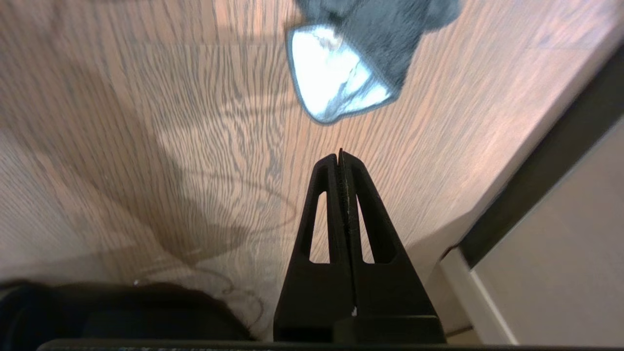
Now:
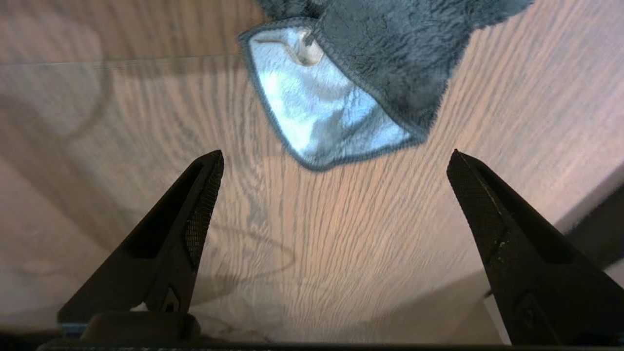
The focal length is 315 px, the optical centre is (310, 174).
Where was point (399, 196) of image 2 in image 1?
[376, 156]
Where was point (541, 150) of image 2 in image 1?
[473, 123]
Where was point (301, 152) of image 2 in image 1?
[315, 113]
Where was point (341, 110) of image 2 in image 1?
[345, 82]
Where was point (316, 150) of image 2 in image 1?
[325, 111]
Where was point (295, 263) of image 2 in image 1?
[295, 217]
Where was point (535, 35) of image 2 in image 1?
[462, 41]
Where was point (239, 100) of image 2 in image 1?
[278, 74]
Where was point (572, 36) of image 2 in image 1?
[484, 43]
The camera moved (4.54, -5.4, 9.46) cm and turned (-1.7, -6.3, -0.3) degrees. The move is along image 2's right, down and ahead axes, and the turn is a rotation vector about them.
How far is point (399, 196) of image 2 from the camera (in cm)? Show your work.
In image 1: (376, 156)
Lens distortion: small
Without the rotation = (376, 156) rotated by (1.7, 6.3, 0.3) degrees = (413, 146)
Parallax in y = 146 - 196 = -50 px
Pixels from centre = 146 - 174 = -28 px
Depth = (focal length × move down - pixels from centre × move ahead) / parallax = (315 × (-5.4) - (-28) × 9.46) / (-50) = (-1701 - (-264.88)) / (-50) = -1436.12 / (-50) = 28.7 cm
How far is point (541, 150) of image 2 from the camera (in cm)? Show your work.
In image 1: (473, 123)
Lens distortion: small
Without the rotation = (473, 123) rotated by (1.7, 6.3, 0.3) degrees = (521, 111)
Parallax in y = 111 - 150 = -39 px
Pixels from centre = 111 - 174 = -63 px
Depth = (focal length × move down - pixels from centre × move ahead) / parallax = (315 × (-5.4) - (-63) × 9.46) / (-39) = (-1701 - (-595.98)) / (-39) = -1105.02 / (-39) = 28.3 cm
